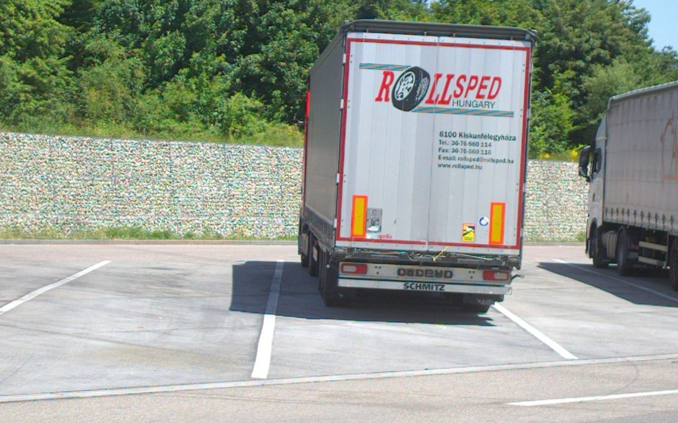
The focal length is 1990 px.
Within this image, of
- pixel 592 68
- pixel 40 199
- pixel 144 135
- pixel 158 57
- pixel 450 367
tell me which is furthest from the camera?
pixel 592 68

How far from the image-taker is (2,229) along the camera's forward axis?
158 feet

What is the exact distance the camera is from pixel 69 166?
50.4 metres

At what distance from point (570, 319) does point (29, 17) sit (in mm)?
27994

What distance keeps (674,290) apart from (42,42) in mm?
22121

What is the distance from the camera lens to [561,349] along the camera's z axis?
2368 centimetres

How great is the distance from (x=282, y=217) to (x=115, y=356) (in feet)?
114

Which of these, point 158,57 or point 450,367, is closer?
point 450,367

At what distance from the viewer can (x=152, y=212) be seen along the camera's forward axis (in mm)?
52110

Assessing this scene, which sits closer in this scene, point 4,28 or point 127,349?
point 127,349

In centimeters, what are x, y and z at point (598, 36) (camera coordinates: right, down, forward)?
(916, -614, 7052)

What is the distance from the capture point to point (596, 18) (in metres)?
71.5

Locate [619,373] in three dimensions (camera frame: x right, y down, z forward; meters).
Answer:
(2.86, 1.64, 20.32)

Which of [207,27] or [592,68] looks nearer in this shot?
[207,27]

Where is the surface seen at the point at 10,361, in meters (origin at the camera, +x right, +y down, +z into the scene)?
(-3.25, 1.48, 19.59)

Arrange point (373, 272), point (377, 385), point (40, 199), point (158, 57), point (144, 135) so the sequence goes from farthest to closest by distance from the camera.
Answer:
point (158, 57)
point (144, 135)
point (40, 199)
point (373, 272)
point (377, 385)

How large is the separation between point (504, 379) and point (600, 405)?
2914mm

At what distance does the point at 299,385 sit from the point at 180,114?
38.0 metres

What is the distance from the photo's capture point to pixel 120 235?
162ft

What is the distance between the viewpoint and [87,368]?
19263 mm

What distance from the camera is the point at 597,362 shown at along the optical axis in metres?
22.4

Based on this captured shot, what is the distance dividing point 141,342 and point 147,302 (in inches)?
246

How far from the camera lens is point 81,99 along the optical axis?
54877 mm
